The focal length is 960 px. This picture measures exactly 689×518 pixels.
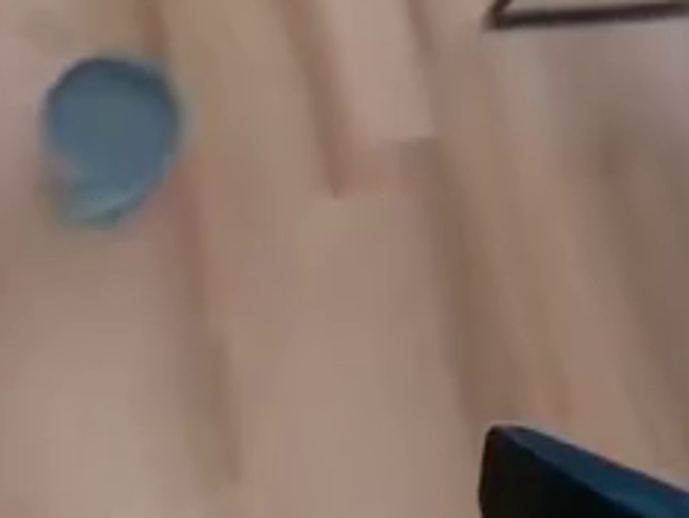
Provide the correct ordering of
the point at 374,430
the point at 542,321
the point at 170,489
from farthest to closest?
1. the point at 542,321
2. the point at 374,430
3. the point at 170,489

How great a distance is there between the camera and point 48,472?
411mm

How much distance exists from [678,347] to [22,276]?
0.325 metres

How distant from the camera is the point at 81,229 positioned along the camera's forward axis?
0.458 metres

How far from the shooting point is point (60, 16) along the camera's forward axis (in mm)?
499

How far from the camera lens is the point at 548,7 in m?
0.583

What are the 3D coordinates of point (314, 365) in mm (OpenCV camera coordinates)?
(-16, 51, 466)

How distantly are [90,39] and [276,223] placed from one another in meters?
0.140

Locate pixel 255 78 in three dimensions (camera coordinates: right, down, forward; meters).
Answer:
(-0.049, -0.095, 0.516)

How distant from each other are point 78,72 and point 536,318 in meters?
0.254

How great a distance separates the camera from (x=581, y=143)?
554 millimetres

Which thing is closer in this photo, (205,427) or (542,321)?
(205,427)

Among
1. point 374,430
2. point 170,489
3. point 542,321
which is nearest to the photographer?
point 170,489

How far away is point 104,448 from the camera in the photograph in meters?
0.423

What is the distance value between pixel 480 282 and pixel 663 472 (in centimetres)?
12.1

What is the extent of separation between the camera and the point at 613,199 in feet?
1.790

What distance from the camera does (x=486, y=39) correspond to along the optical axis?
1.850ft

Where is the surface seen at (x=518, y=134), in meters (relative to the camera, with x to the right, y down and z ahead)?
(0.087, -0.065, 0.546)

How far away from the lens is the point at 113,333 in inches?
17.46

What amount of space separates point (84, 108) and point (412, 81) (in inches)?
7.51

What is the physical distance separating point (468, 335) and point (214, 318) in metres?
0.125

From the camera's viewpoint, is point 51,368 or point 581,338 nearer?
point 51,368
